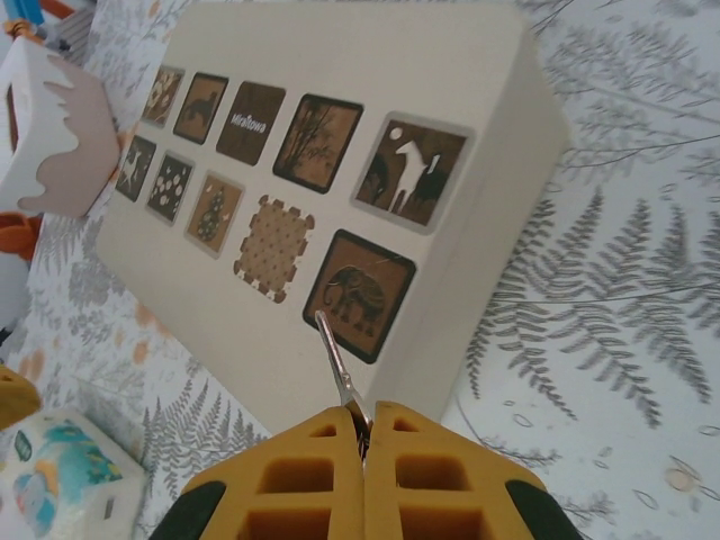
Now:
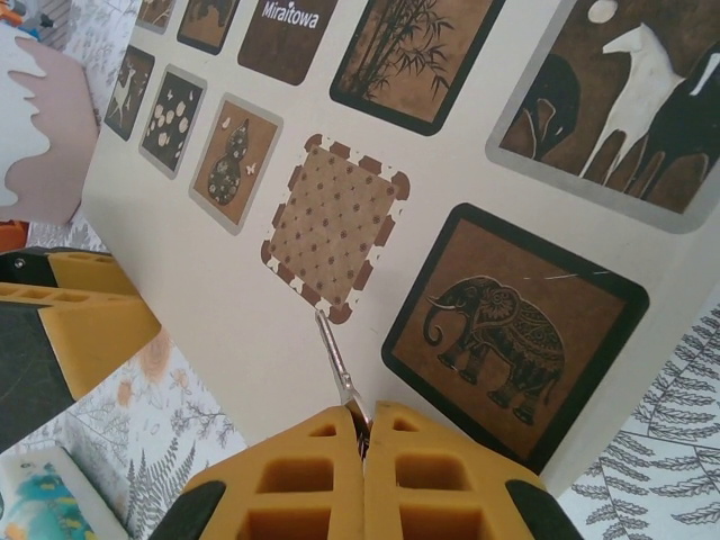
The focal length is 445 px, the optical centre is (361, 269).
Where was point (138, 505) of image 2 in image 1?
[153, 444]
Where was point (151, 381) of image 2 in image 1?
[166, 338]
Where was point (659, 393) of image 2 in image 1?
[552, 272]
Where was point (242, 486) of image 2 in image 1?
on the gripper
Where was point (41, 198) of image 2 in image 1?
[64, 191]
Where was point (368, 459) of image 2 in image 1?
on the gripper
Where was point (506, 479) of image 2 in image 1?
on the gripper
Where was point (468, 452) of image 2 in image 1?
on the gripper
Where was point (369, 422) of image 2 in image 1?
on the gripper
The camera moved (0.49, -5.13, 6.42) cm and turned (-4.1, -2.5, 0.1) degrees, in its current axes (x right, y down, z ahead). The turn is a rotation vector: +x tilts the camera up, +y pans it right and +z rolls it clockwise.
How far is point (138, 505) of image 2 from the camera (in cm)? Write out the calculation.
In image 1: (153, 444)
Lens distortion: small
With the camera's turn undone = (153, 444) rotated by (4.1, 2.5, -0.1) degrees = (181, 406)
Parallax in y = 406 − 505 = -99 px
Pixels from centre = 406 − 269 = 137 px
Depth = (focal length × move down − pixels from centre × move ahead) ÷ parallax = (445 × (-5.13) − 137 × 6.42) ÷ (-99) = (-2282.85 − 879.54) ÷ (-99) = -3162.39 ÷ (-99) = 31.9 cm
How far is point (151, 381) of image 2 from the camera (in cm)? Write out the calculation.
In image 1: (166, 338)
Lens distortion: small
With the camera's turn undone = (166, 338) rotated by (4.1, 2.5, -0.1) degrees = (190, 305)
Parallax in y = 305 − 381 = -76 px
Pixels from centre = 305 − 269 = 36 px
Depth = (focal length × move down − pixels from centre × move ahead) ÷ parallax = (445 × (-5.13) − 36 × 6.42) ÷ (-76) = (-2282.85 − 231.12) ÷ (-76) = -2513.97 ÷ (-76) = 33.1 cm
